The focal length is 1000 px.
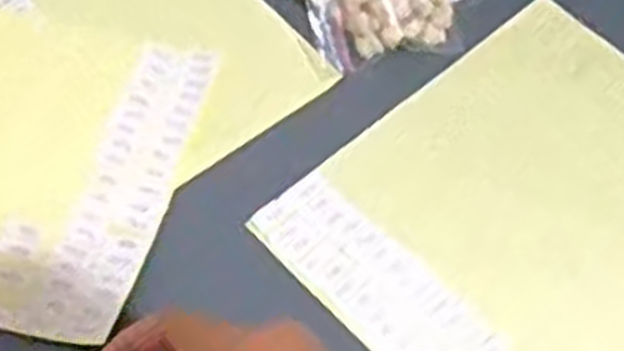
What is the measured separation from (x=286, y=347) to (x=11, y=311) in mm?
152

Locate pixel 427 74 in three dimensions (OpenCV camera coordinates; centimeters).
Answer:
(5.9, -5.2, 51.1)

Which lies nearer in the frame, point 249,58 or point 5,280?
point 5,280

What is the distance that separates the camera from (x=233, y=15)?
52.4cm

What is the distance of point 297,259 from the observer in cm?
44.5

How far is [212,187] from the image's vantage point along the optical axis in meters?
0.473

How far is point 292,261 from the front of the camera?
0.444 m

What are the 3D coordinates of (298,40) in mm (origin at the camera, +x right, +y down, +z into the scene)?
(-7, -69, 512)

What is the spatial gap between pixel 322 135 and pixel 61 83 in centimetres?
13.1

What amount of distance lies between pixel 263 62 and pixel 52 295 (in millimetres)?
155

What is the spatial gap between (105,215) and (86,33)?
0.365 feet

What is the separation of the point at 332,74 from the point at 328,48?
0.014 metres

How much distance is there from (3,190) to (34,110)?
4.6 centimetres

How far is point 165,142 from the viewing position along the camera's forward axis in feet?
1.578

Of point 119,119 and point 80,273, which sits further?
point 119,119

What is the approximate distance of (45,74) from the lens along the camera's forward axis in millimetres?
504

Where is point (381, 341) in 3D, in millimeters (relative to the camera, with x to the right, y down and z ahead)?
(30, 70, 421)

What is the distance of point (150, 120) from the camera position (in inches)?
19.19

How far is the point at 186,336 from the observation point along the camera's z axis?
35.0cm

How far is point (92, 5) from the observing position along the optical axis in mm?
528

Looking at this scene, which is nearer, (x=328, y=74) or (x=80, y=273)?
(x=80, y=273)
